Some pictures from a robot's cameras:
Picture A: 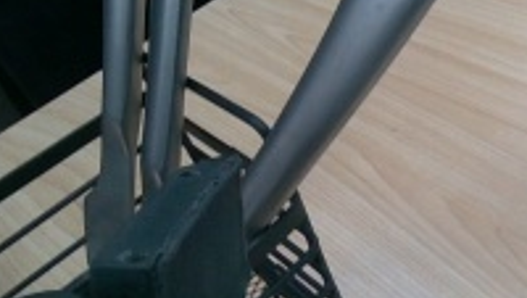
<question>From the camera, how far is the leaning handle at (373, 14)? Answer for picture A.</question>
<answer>Approximately 3.8 in</answer>
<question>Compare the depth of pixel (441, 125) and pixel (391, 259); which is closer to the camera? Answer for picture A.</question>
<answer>Pixel (391, 259)</answer>
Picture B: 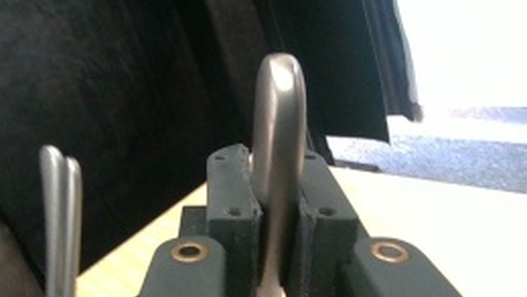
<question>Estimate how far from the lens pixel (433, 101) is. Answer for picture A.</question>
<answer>Approximately 13.3 in</answer>
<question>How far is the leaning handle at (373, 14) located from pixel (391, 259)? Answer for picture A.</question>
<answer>Approximately 7.5 in</answer>
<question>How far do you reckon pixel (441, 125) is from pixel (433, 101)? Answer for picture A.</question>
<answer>Approximately 0.9 in</answer>
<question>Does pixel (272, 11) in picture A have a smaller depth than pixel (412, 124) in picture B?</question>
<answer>Yep</answer>
